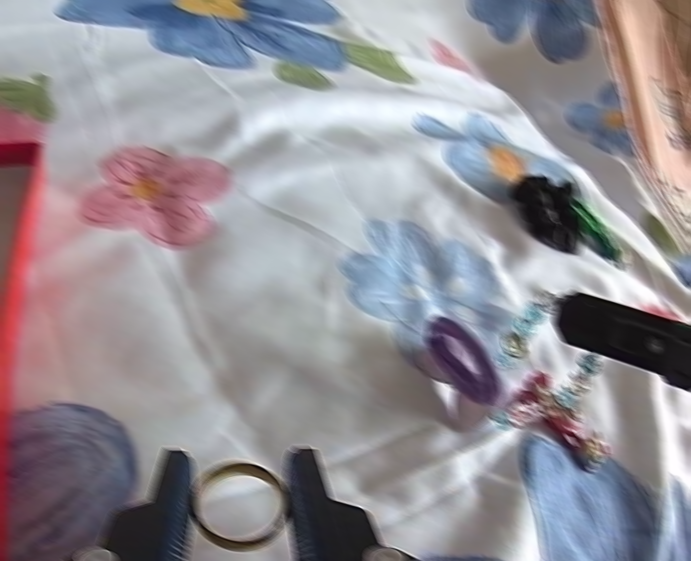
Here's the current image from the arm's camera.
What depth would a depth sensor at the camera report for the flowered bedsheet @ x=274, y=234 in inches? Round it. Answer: Around 11 inches.
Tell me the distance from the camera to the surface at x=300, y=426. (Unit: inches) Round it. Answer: Around 8 inches.
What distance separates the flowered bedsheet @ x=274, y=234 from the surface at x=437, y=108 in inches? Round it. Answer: Around 12 inches.
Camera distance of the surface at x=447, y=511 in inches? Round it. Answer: Around 8 inches.
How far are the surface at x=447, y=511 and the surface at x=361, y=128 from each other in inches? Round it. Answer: Around 12 inches.
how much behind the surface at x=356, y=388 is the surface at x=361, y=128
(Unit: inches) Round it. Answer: Around 7 inches.
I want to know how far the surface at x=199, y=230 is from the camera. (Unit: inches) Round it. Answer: Around 11 inches.
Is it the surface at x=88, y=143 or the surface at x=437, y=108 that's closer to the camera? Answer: The surface at x=88, y=143.
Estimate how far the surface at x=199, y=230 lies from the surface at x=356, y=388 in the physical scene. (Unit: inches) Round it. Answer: Around 5 inches.
